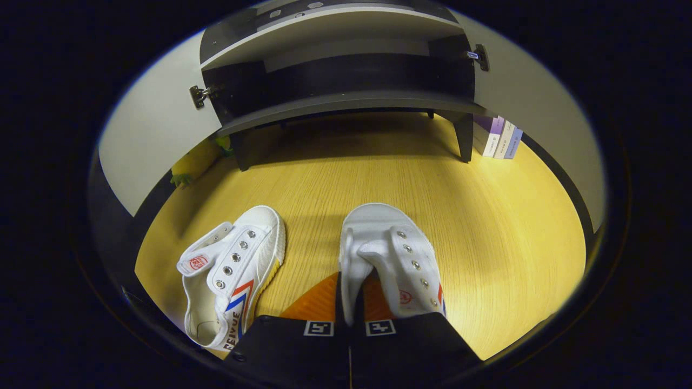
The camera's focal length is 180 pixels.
In this photo, of the surface at column 345, row 154 and the surface at column 493, row 185, the one closer to the camera is the surface at column 493, row 185.
In this photo, of the surface at column 478, row 248 and the surface at column 413, row 195, the one closer to the camera is the surface at column 478, row 248.
In this photo, of the surface at column 434, row 306 and the surface at column 438, row 96, the one closer to the camera is the surface at column 434, row 306.
Taking depth into account, the surface at column 484, row 229 and the surface at column 478, row 248 are 3cm apart.
The estimated depth of the surface at column 484, row 229 from the camera is 16cm.
The estimated distance from the surface at column 493, row 185 to the surface at column 434, row 306 is 25cm.
